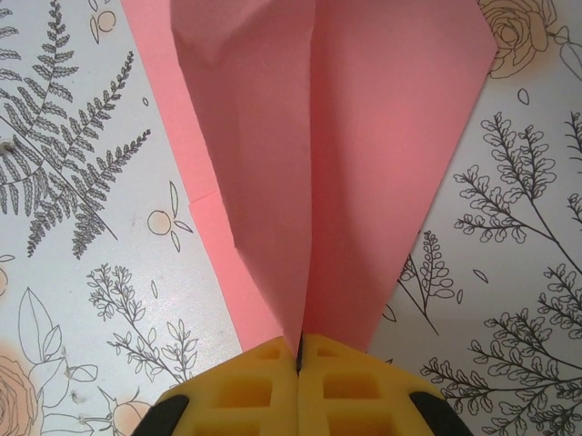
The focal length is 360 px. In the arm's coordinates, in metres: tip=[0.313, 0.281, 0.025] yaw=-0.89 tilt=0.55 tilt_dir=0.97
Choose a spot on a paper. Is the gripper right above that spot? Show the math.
Paper: at (340, 152)
Where the gripper would land: (304, 341)
Gap right in the image ≈ 0.013 m
Gap up in the image ≈ 0.055 m
Image right, in the arm's axes = (cos(yaw), sin(yaw)) = (cos(-0.89), sin(-0.89)) = (0.629, -0.777)
Image up, in the arm's axes = (-sin(yaw), cos(yaw)) = (0.777, 0.629)
Move = gap right × image right + gap up × image up = 0.013 × (0.629, -0.777) + 0.055 × (0.777, 0.629) = (0.051, 0.024) m
New position = tip + move = (0.313, 0.281) + (0.051, 0.024) = (0.364, 0.305) m
Distance to move = √(0.051² + 0.024²) = 0.056 m
Lined up (within 0.02 m)? 0.056 ≥ 0.02, so no
